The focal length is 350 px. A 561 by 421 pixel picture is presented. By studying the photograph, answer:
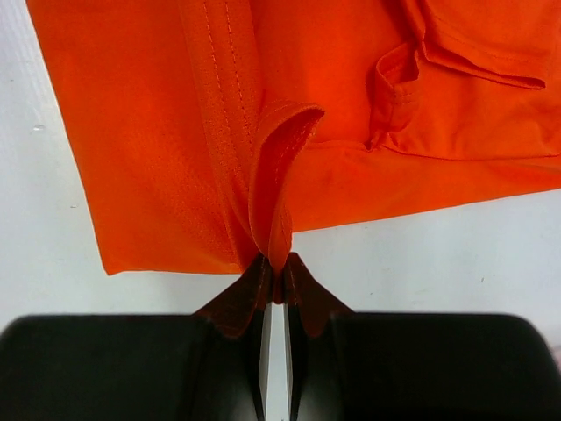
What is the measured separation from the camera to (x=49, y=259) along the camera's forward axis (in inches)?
9.47

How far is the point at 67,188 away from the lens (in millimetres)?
230

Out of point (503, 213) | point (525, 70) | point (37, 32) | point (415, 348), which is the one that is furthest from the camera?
point (503, 213)

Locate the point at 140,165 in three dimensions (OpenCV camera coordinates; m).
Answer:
(-0.087, -0.028, 0.219)

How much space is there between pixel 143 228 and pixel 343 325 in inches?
8.50

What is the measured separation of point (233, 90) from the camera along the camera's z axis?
0.174 metres

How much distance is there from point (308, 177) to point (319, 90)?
0.196 feet

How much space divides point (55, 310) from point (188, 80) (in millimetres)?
192

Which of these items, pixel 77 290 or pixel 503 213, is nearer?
pixel 77 290

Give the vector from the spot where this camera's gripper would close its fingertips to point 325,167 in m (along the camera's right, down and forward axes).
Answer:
(0.034, -0.050, 0.095)

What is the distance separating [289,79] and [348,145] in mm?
60

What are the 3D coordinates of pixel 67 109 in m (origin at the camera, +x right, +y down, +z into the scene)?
(-0.131, -0.062, 0.212)

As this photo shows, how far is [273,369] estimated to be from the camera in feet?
0.960

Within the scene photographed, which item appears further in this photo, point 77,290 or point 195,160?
point 77,290

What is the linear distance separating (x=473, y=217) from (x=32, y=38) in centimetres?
33.6

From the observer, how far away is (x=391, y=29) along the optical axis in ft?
0.759

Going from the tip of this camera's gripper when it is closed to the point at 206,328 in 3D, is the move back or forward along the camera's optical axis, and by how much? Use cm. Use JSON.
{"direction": "back", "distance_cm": 11.0}

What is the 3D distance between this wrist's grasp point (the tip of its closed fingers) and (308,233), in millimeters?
118

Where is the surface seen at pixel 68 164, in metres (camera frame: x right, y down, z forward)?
(-0.138, -0.029, 0.226)

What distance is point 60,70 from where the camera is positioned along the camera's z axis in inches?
8.12

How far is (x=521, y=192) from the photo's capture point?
10.83 inches

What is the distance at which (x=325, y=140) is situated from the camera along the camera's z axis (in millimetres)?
244

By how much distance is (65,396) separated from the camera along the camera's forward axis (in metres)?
0.029

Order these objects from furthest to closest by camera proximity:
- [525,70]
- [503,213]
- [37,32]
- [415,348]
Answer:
1. [503,213]
2. [525,70]
3. [37,32]
4. [415,348]

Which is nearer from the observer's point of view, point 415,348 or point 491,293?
point 415,348

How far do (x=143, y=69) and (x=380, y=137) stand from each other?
0.533 ft

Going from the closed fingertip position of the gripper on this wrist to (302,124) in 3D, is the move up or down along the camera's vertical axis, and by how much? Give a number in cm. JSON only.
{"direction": "up", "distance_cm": 5.9}
